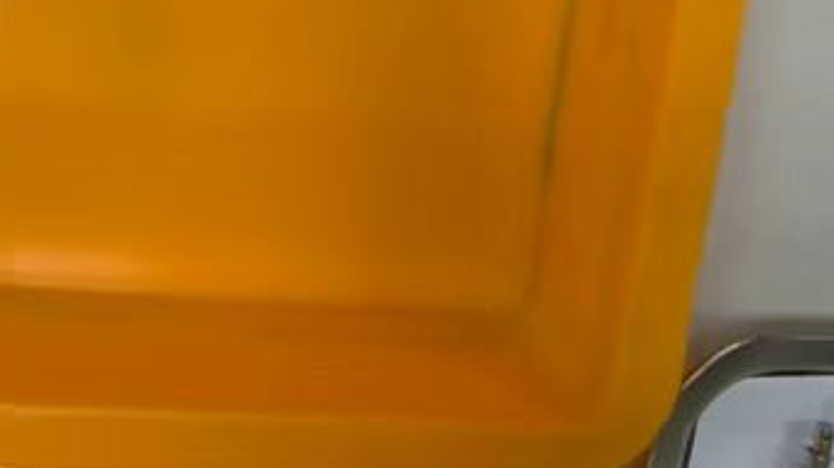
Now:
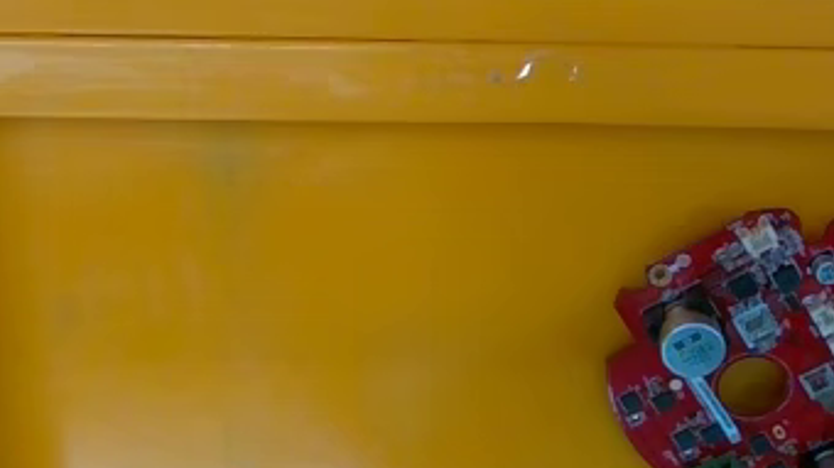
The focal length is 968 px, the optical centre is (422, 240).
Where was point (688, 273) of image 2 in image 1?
out of view
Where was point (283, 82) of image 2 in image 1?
out of view
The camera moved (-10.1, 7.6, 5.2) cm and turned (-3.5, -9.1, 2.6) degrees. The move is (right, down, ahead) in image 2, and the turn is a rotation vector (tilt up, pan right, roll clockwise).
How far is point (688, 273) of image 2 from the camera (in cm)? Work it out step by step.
Match in image 1: out of view, so can't triangulate
Depth by eye: about 25.1 cm
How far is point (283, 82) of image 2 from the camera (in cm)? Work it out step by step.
Match in image 1: out of view, so can't triangulate
Depth by eye: about 17.9 cm
